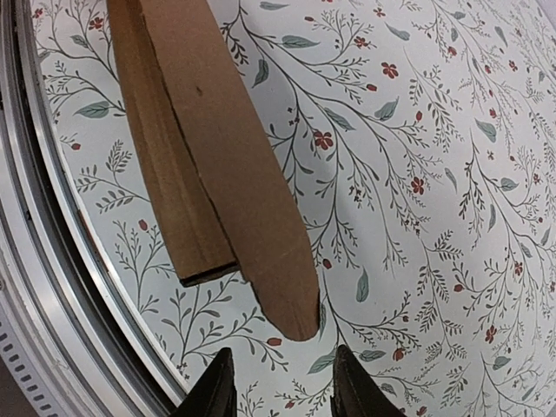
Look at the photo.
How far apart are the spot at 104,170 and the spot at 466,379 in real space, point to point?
0.382 m
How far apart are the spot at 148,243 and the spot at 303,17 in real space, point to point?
0.226 m
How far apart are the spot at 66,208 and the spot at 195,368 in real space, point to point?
0.165 m
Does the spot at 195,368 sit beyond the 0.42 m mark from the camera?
no
